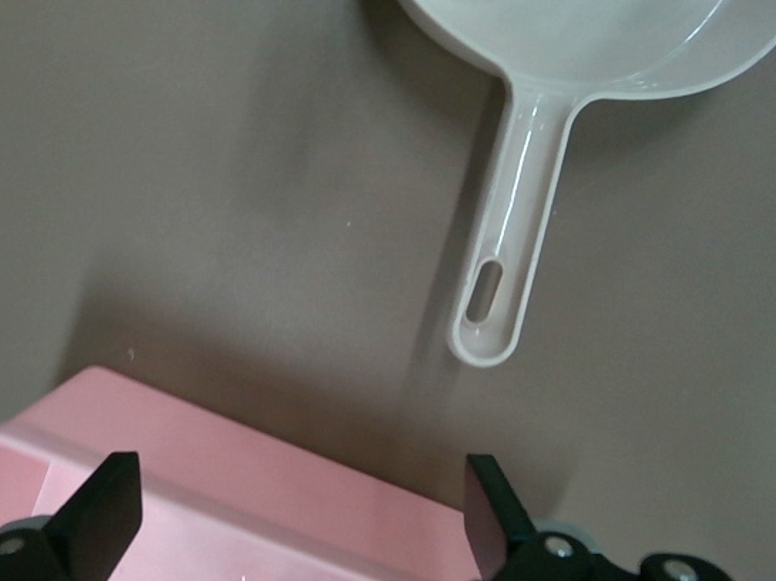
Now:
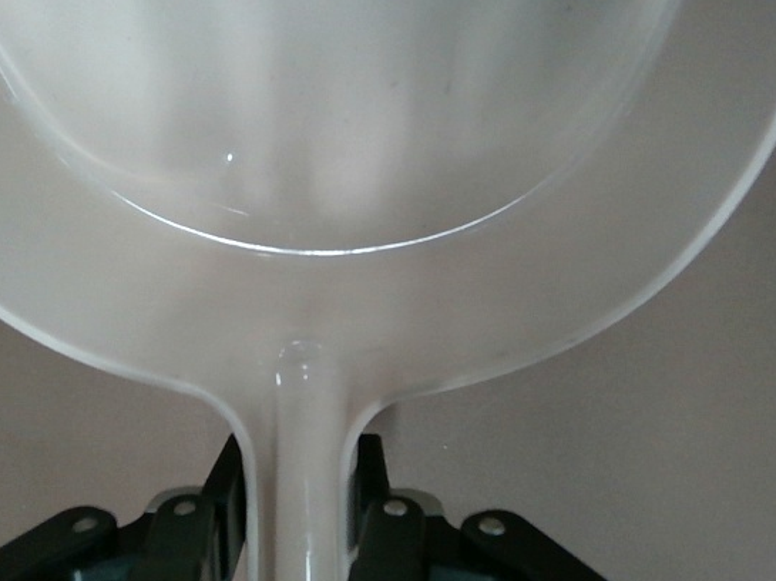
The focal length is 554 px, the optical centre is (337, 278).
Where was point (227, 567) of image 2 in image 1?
on the gripper
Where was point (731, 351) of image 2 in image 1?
[740, 178]
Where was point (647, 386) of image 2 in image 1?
[688, 193]
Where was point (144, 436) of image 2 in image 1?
[355, 156]
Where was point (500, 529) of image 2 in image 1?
on the gripper
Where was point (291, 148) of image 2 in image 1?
out of view
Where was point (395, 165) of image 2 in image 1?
out of view
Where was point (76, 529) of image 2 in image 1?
on the gripper
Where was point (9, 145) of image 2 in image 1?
out of view
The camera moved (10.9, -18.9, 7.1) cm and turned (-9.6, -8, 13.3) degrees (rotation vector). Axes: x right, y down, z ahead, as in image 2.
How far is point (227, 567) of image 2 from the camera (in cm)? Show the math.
Match in image 1: it moves with the camera, so can't triangulate
Estimated depth ≈ 12.8 cm
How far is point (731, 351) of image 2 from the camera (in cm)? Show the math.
Match in image 1: (740, 178)
Lens distortion: small
Corrected for the turn = (740, 178) rotated by (9.6, 8, -13.3) degrees = (851, -61)
Parallax in y = -61 - 351 = -412 px
Pixels from centre = -61 - 278 = -339 px
Depth = (focal length · move down - pixels from centre · move ahead) / parallax = (554 · (-18.9) - (-339) · 7.1) / (-412) = (-10470.6 - (-2406.9)) / (-412) = -8063.7 / (-412) = 19.6 cm
